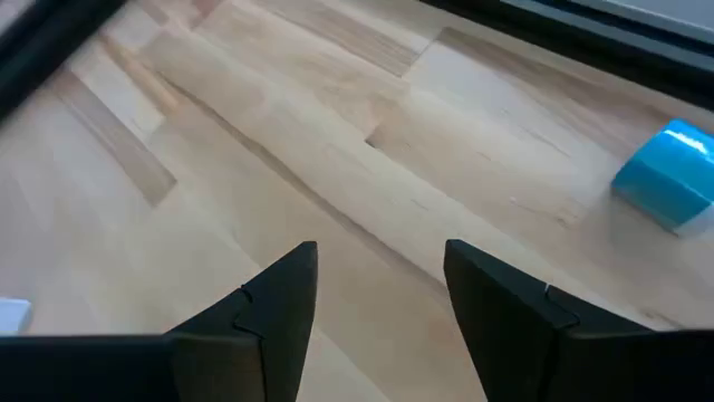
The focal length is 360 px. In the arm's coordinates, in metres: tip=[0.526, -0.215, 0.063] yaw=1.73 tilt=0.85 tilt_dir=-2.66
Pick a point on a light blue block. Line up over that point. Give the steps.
Light blue block: at (668, 175)
Where the gripper would land: (423, 294)
Gap right in the image ≈ 0.091 m
Gap up in the image ≈ 0.032 m
Image right, in the arm's axes = (cos(yaw), sin(yaw)) = (cos(1.73), sin(1.73)) = (-0.159, 0.987)
Image up, in the arm's axes = (-sin(yaw), cos(yaw)) = (-0.987, -0.159)
Move = gap right × image right + gap up × image up = 0.091 × (-0.159, 0.987) + 0.032 × (-0.987, -0.159) = (-0.046, 0.085) m
Goal = tip + move = (0.526, -0.215) + (-0.046, 0.085) = (0.480, -0.130) m
Length of the move = √((-0.046)² + 0.085²) = 0.097 m
Lined up before the move (within 0.02 m)? 0.097 ≥ 0.02, so no
